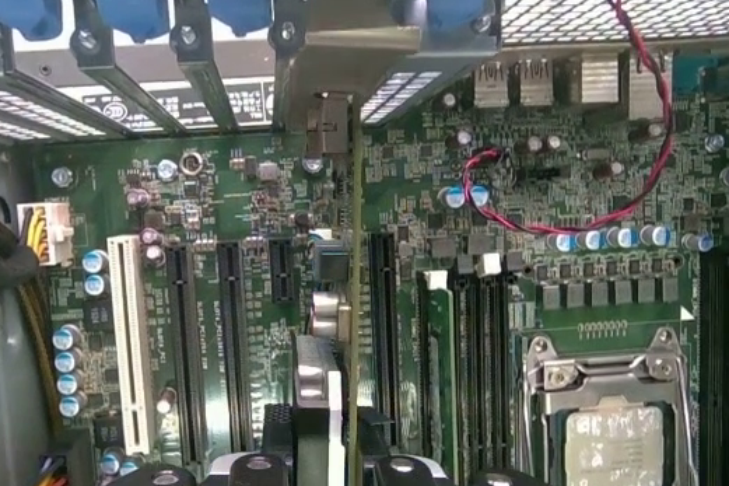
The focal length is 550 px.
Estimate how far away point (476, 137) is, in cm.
22.4
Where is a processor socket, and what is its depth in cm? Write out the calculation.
Position in the image: (612, 440)
Edges: (524, 440), (689, 430)
Size in pixels = √((689 - 524)² + (440 - 430)²) = 165 px
True size ≈ 7.3 cm
Distance from the camera = focal length · true size / size in pixels = 550 · 7.3 / 165 = 24.3 cm
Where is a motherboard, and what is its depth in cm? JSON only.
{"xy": [228, 188], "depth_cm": 22.3}
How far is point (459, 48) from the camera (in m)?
0.114
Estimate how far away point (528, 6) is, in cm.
15.0
